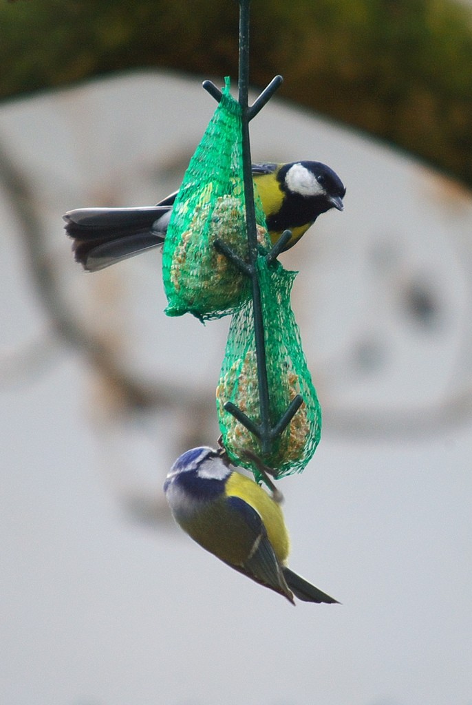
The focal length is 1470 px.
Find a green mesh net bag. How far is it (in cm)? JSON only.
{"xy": [209, 224], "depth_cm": 70.1}
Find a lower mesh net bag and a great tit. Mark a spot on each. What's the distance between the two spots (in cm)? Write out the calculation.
Lower mesh net bag: pixel (277, 375), depth ≈ 71.7 cm
Great tit: pixel (152, 223), depth ≈ 80.9 cm
Offset across the image ≈ 10.6 cm
Depth offset = 80.9 − 71.7 = 9.2 cm
Total distance = √(offset across the image² + depth offset²) = √(10.6² + 9.2²) = 14.0 cm
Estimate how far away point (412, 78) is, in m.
0.770
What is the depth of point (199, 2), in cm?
75.6
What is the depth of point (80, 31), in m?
0.743
